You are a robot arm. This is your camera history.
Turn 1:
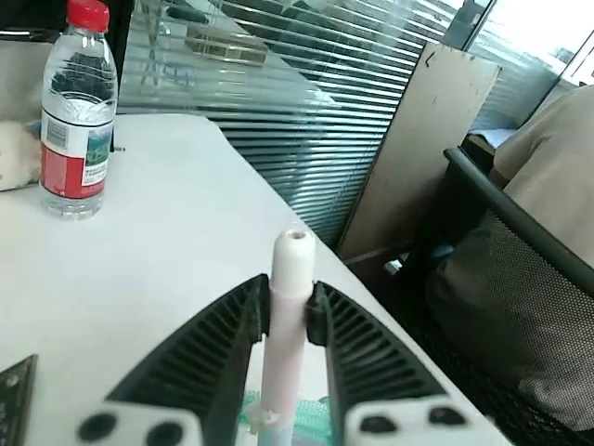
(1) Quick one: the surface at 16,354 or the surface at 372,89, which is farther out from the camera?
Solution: the surface at 372,89
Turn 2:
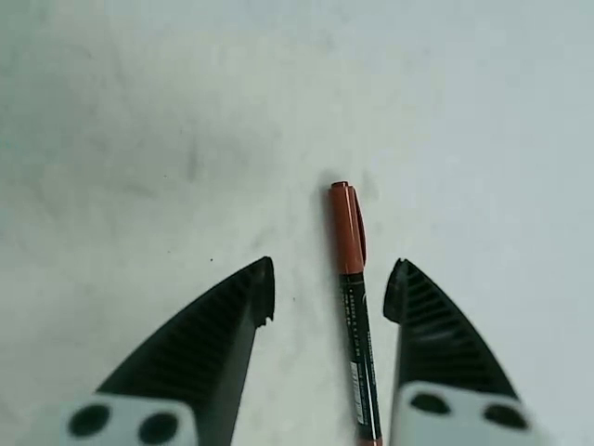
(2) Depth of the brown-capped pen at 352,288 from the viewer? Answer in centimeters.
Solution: around 19.5 centimetres
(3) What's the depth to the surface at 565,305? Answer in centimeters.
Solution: around 24.2 centimetres
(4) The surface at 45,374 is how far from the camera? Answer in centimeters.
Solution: around 16.8 centimetres
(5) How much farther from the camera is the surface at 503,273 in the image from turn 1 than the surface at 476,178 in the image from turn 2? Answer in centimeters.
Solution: 43.6 centimetres
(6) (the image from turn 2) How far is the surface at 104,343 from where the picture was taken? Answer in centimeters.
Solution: around 17.5 centimetres
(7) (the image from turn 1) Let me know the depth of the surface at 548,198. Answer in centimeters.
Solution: around 67.5 centimetres
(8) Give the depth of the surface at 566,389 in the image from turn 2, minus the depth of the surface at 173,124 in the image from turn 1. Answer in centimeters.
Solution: -43.5 centimetres
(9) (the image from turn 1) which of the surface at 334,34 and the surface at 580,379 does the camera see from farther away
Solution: the surface at 334,34
